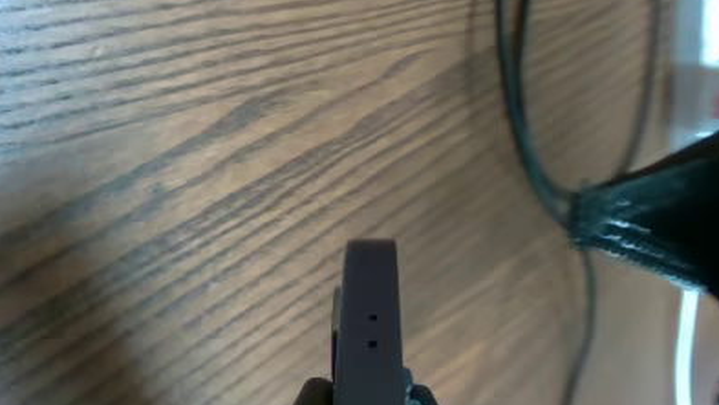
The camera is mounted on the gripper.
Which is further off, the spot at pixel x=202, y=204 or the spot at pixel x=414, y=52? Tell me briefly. The spot at pixel x=414, y=52, by depth.
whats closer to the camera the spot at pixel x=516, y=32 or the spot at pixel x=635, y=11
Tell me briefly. Going with the spot at pixel x=516, y=32.
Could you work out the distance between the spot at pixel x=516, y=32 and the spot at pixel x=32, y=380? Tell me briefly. Approximately 24.4 cm.
